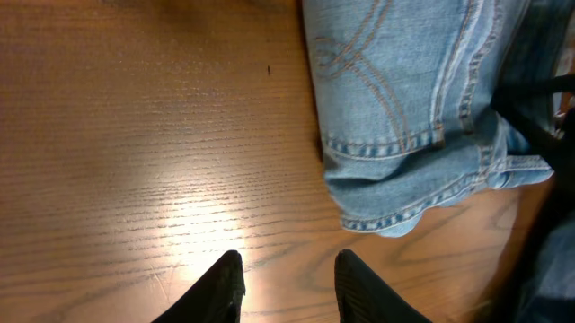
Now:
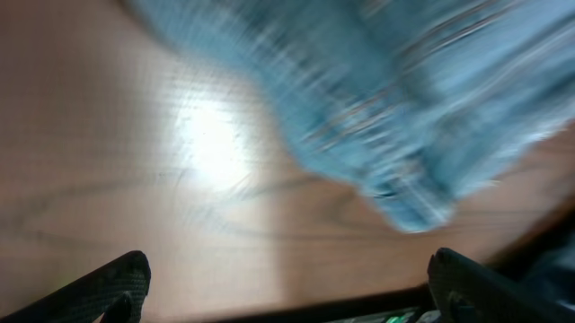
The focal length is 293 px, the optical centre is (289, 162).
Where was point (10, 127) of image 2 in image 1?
[45, 258]
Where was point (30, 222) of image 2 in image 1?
out of view
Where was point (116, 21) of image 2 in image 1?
[120, 174]
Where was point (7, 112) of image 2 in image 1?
[45, 247]
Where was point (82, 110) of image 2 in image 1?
[96, 236]
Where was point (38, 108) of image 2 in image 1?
[66, 240]
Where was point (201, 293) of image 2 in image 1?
out of view
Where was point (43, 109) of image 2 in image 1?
[70, 240]
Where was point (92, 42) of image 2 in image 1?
[105, 189]
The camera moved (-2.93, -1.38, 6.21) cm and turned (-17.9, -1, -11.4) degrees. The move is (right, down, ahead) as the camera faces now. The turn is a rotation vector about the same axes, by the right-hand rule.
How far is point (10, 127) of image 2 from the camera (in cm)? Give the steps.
In image 1: (45, 258)
Lens distortion: small
Corrected for the turn = (45, 258) rotated by (17.9, 1, 11.4) degrees = (55, 116)
Shift in x = 55 − 10 = 45 px
Pixels from centre = 55 − 289 = -234 px
Depth = (focal length × move right − pixels from centre × move ahead) / shift = (293 × (-2.93) − (-234) × 6.21) / 45 = (-858.49 − (-1453.14)) / 45 = 594.65 / 45 = 13.2 cm
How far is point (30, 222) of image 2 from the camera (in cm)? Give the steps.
In image 1: out of view, so can't triangulate
Depth ≈ 17.3 cm
